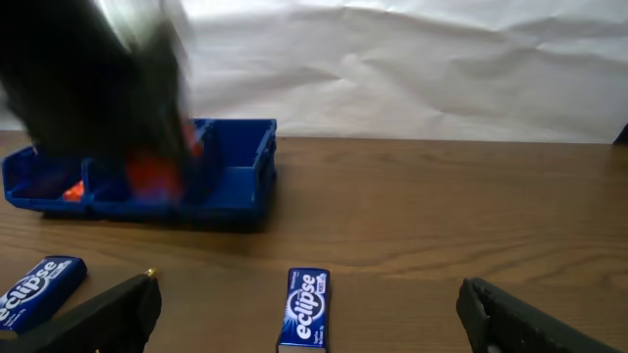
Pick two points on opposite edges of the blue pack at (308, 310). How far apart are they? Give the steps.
Physical span ≈ 3.3 cm
Edges: (285, 310), (327, 311)
Span in pixels = √((327 - 285)² + (311 - 310)²) = 42 px
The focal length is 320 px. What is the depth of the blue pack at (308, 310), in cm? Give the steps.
Distance = focal length × physical span / span in pixels = 320 × 3.3 / 42 = 25.1 cm
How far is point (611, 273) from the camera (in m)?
0.327
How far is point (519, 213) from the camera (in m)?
0.417
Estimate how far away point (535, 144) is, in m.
0.605
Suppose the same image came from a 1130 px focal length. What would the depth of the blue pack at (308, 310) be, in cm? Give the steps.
Distance = focal length × physical span / span in pixels = 1130 × 3.3 / 42 = 88.8 cm
